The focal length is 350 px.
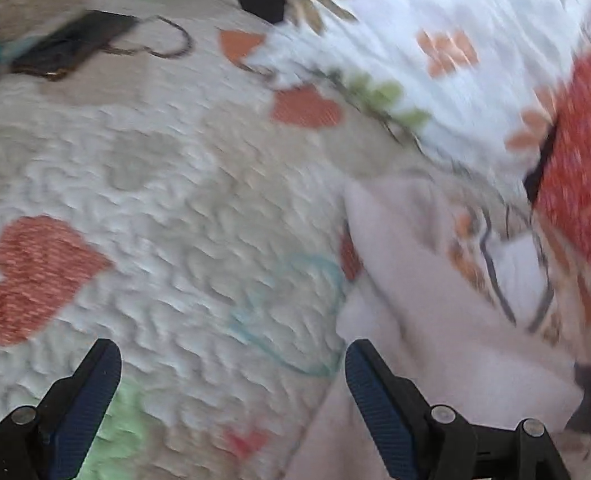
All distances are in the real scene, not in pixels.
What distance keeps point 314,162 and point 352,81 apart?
0.467 ft

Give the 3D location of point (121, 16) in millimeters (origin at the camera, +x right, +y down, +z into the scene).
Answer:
(-204, -288, 330)

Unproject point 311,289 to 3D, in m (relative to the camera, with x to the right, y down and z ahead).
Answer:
(0.012, 0.036, 0.254)

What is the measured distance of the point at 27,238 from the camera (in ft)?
0.57

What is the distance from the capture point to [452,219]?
336mm

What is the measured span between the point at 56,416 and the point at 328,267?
22.7 centimetres

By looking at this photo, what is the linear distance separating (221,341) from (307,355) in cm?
6.0

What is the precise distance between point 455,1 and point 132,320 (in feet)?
1.54

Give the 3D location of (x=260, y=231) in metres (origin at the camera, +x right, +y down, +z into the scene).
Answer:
(-0.026, -0.006, 0.261)

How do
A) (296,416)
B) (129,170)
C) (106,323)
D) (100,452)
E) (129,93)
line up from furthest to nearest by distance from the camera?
(129,93) > (129,170) > (296,416) > (106,323) > (100,452)

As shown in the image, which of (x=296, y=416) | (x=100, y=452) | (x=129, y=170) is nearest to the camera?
(x=100, y=452)

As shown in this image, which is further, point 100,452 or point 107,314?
point 107,314

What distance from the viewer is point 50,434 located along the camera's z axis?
2.09 inches

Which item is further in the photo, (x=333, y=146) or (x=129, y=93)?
(x=333, y=146)

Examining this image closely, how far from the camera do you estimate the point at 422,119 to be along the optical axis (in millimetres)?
385

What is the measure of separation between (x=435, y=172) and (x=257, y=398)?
0.33 m

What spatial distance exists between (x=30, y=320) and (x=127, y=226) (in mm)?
91

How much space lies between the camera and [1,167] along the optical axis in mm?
186

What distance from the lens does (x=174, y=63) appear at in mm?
323

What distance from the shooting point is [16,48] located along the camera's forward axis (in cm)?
24.4

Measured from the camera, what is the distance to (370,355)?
10.3cm

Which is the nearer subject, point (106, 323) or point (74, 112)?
point (106, 323)

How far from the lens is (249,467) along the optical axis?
0.541 ft
